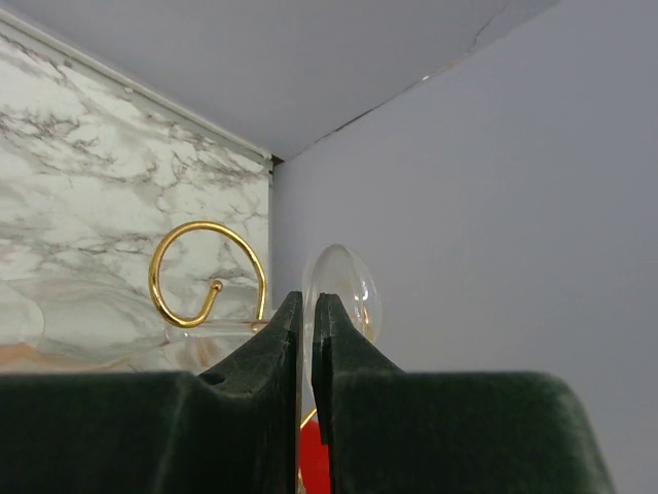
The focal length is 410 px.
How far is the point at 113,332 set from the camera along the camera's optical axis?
0.461 m

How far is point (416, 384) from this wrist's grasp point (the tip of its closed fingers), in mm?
116

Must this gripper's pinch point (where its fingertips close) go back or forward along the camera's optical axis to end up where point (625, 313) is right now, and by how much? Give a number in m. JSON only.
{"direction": "forward", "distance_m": 0.236}

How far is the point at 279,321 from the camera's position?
11.0 centimetres

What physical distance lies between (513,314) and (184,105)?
559 millimetres

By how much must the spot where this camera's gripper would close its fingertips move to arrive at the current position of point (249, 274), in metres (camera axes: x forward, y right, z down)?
(0.491, -0.122, 0.022)

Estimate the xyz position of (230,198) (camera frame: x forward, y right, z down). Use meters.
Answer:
(0.657, -0.162, -0.082)

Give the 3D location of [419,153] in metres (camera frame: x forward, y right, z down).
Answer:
(0.596, 0.131, -0.140)

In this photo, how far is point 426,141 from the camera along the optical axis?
59.3cm

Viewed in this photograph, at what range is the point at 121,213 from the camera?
50.5 cm

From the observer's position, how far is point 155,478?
2.9 centimetres

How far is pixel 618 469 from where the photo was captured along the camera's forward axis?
36.1cm

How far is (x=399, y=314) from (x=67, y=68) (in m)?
0.533

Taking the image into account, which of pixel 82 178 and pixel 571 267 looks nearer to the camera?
pixel 571 267

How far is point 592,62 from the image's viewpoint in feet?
1.507

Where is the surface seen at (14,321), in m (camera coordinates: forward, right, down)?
(0.391, -0.309, 0.071)

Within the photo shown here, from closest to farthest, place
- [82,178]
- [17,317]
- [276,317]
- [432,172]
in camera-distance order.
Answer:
[276,317]
[17,317]
[82,178]
[432,172]

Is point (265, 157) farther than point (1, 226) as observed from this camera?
Yes

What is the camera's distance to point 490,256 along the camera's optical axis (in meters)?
0.490

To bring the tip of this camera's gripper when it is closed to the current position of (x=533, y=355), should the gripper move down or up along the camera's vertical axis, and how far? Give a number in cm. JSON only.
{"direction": "down", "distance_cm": 9.6}

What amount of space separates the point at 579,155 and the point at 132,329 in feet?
1.816

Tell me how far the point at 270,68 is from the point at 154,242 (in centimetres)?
29.6

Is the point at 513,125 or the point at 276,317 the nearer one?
the point at 276,317

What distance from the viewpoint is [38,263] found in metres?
0.420

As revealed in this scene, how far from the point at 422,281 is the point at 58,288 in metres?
0.430

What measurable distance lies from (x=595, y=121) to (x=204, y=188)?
0.520 m

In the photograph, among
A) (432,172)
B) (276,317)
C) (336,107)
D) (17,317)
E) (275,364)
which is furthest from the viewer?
(336,107)
